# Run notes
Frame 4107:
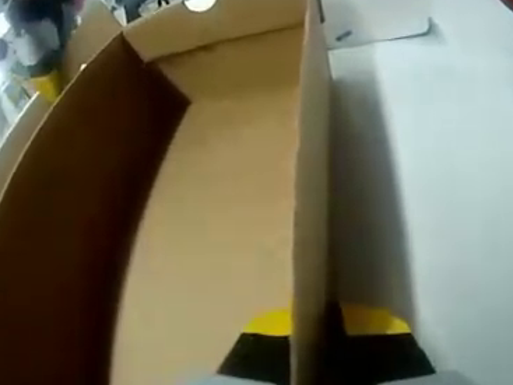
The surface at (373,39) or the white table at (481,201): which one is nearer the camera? the white table at (481,201)
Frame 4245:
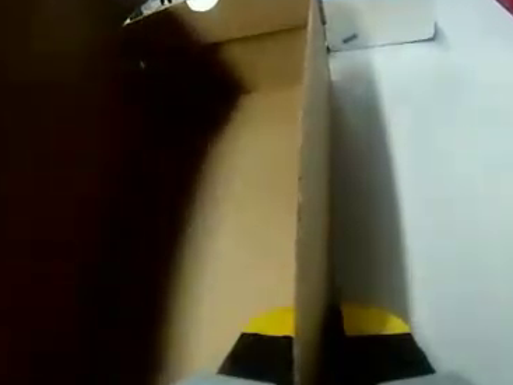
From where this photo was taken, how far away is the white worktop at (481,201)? 12.3 centimetres
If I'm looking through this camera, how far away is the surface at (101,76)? 17.3 centimetres
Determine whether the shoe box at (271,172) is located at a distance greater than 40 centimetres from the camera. no
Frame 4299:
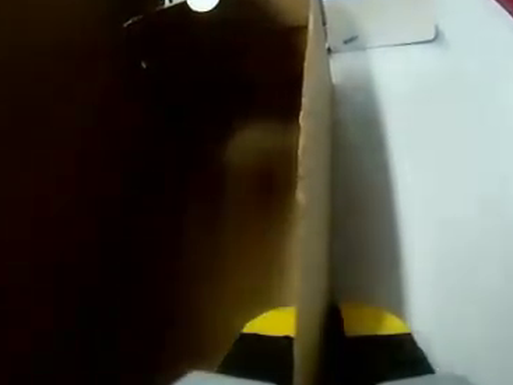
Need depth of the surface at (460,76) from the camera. 17.8 centimetres
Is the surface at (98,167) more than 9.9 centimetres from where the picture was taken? yes
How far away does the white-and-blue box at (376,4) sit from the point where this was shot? 19.7 centimetres
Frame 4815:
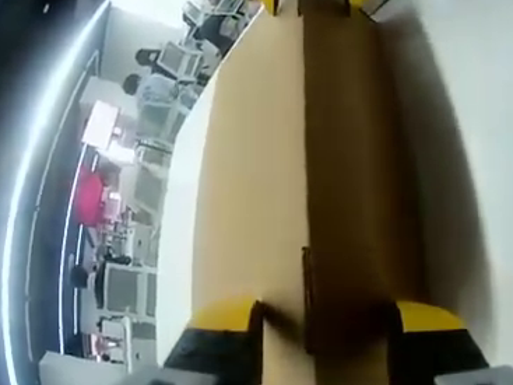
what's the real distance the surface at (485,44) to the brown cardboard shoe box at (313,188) 15.3 centimetres
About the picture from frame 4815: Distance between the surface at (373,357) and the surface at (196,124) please 83.4 centimetres
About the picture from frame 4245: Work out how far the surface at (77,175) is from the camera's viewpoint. 15.8 centimetres
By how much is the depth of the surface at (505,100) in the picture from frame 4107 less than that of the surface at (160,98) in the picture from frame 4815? 277.2 centimetres
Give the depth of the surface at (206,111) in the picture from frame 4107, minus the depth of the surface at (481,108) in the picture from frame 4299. 7.9 centimetres
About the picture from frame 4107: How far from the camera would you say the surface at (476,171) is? 13.1 centimetres
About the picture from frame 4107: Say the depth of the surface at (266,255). 14.7 centimetres
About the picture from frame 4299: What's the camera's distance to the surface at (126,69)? 19.1 centimetres
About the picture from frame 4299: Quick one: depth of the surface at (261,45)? 19.3 centimetres
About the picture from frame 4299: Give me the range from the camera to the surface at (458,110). 16.2 centimetres
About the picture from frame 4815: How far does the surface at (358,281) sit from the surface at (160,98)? 316.4 centimetres
